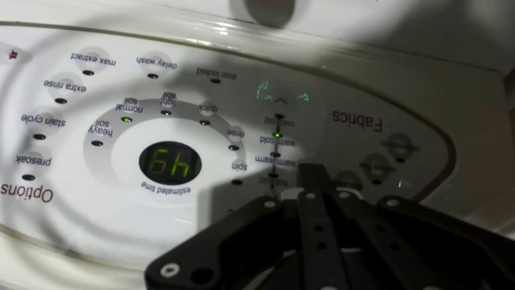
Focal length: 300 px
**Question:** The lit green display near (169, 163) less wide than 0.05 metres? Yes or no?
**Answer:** Yes

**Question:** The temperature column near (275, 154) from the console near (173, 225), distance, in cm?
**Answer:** 6.9 centimetres

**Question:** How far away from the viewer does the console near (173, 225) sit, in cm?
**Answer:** 15.8 centimetres

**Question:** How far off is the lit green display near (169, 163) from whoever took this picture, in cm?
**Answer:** 16.6 centimetres

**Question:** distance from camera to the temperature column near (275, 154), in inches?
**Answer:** 6.9 inches

